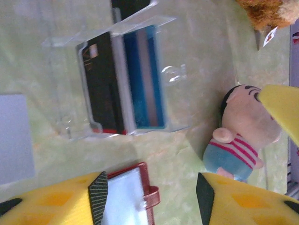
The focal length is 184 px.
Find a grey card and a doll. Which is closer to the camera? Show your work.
Grey card: pixel (16, 136), depth ≈ 18.1 cm
Doll: pixel (243, 136), depth ≈ 28.8 cm
Depths: 18.1 < 28.8
Closer: grey card
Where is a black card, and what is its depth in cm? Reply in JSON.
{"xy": [100, 89], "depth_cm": 17.3}
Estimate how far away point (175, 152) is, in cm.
29.7
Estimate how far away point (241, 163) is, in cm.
28.2
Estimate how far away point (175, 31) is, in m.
0.286
